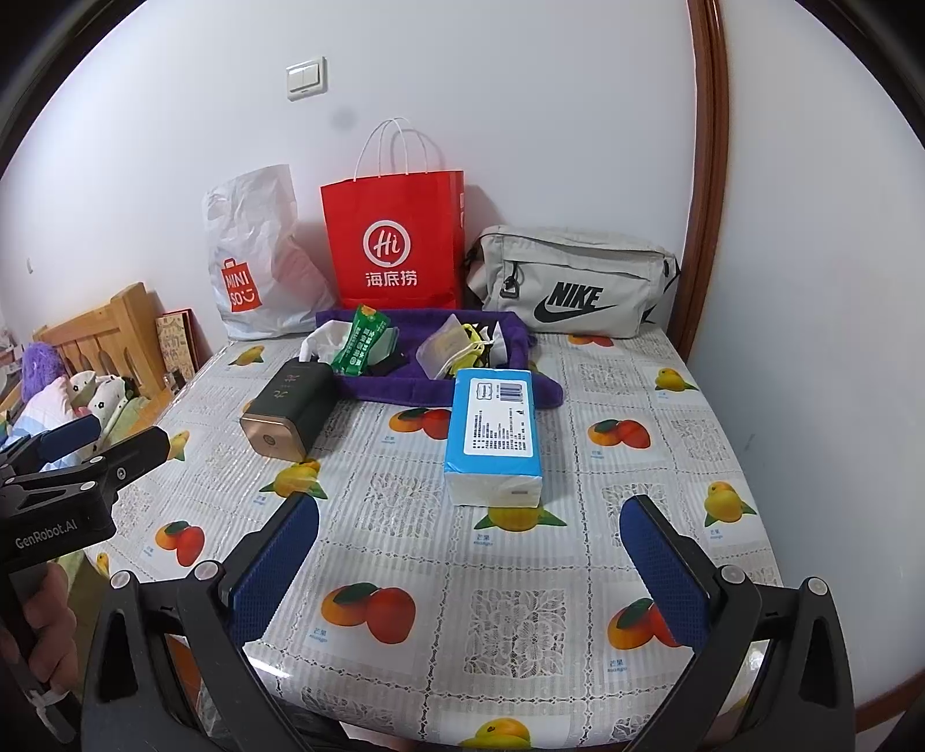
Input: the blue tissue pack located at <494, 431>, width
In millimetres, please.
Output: My estimate is 88 millimetres.
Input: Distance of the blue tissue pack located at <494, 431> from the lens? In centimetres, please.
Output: Maybe 34.3 centimetres.
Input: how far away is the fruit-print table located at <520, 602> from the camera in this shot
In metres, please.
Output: It's about 0.259 metres away.
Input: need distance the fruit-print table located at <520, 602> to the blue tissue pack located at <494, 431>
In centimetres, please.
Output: roughly 16.2 centimetres
